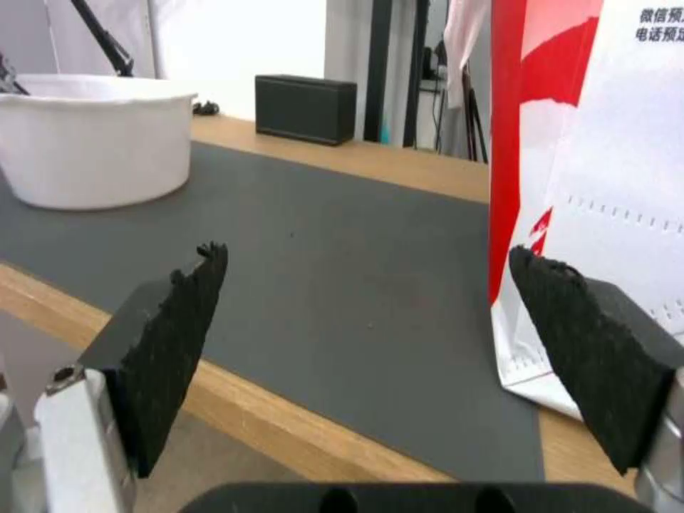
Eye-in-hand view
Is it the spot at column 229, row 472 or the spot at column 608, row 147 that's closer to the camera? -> the spot at column 608, row 147
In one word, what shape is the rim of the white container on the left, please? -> Round
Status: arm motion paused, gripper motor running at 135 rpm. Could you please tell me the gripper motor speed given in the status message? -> 135 rpm
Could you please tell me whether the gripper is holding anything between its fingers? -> No, it's empty.
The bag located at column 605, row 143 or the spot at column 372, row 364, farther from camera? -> the spot at column 372, row 364
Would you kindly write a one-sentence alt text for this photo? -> A robot gripper with two dark fingers reaches over a table with a grey mat, a white tub and a red and white bag.
